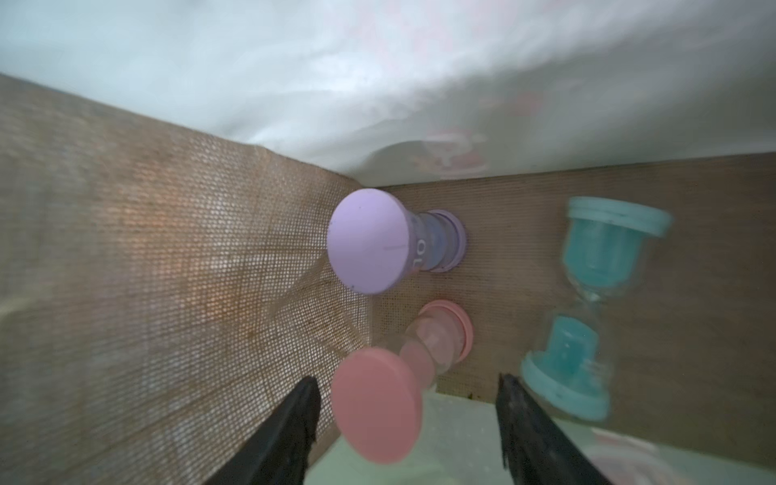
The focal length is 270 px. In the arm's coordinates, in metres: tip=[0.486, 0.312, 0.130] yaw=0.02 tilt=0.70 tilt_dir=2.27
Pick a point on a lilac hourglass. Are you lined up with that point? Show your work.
Lilac hourglass: at (369, 241)
Spot straight below the gripper: (423, 380)
Gap right in the image ≈ -0.020 m
Gap up in the image ≈ 0.050 m
Image right, in the arm's axes = (cos(yaw), sin(yaw)) = (cos(0.02), sin(0.02)) = (1.000, 0.020)
Image up, in the arm's axes = (-sin(yaw), cos(yaw)) = (-0.020, 1.000)
Move = gap right × image right + gap up × image up = -0.020 × (1.000, 0.020) + 0.050 × (-0.020, 1.000) = (-0.021, 0.050) m
Target = tip + move = (0.486, 0.312) + (-0.021, 0.050) = (0.465, 0.362) m
Distance to move = √((-0.021)² + 0.050²) = 0.054 m
Lined up (within 0.02 m)? 0.054 ≥ 0.02, so no
